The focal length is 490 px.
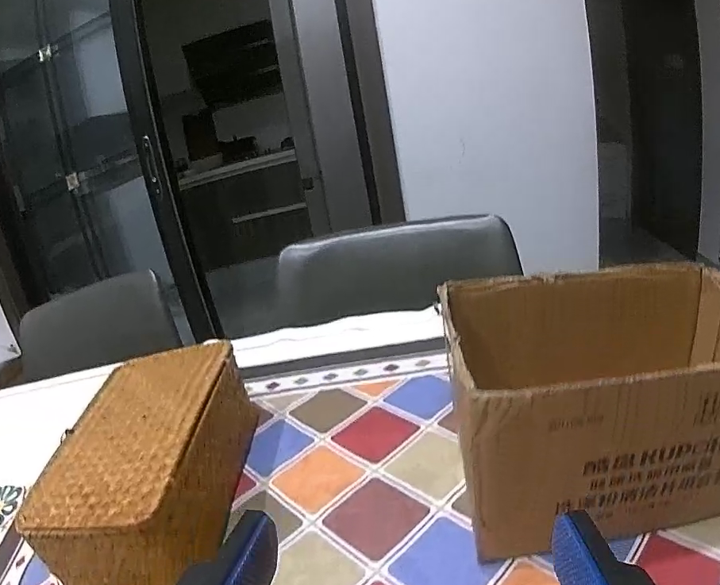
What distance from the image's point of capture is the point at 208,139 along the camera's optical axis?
142.29 inches

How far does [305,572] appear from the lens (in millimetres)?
320

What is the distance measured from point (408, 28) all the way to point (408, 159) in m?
0.388

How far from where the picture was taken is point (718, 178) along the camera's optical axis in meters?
2.067

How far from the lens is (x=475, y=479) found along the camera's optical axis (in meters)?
0.262

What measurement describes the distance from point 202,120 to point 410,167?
9.132ft

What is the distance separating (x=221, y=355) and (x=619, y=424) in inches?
14.77

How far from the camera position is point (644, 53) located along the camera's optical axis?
104.83 inches

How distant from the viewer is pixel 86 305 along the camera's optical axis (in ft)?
2.769

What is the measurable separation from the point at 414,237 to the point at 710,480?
0.547 m

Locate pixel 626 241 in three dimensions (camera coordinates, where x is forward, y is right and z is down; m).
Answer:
(2.882, 1.730, -0.403)

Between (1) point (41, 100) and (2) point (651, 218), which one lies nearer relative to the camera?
(1) point (41, 100)

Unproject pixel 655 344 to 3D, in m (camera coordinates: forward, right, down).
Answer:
(0.370, 0.256, 0.036)

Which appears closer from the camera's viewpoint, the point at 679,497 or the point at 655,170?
the point at 679,497

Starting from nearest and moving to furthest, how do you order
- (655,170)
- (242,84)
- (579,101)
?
(579,101)
(655,170)
(242,84)

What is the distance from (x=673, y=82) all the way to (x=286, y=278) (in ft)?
9.600

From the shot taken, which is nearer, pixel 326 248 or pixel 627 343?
pixel 627 343

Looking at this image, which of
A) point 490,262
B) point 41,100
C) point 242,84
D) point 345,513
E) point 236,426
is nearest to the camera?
point 345,513

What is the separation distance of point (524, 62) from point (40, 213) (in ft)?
5.631

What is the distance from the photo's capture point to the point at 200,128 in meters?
3.588

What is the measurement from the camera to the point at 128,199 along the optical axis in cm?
155.2

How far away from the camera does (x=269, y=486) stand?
0.420 meters

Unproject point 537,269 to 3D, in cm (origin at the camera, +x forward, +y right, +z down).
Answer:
(146.5, 55.1, -8.5)
